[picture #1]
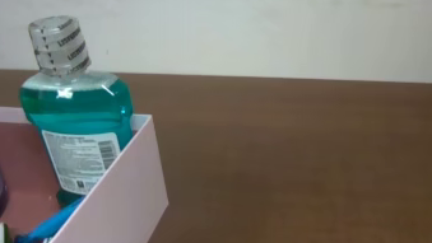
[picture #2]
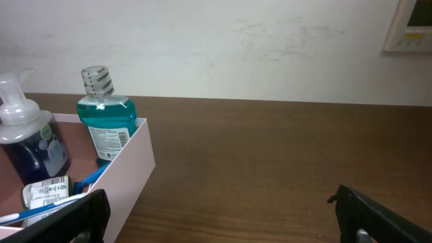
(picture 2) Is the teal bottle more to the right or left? left
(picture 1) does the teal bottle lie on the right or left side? left
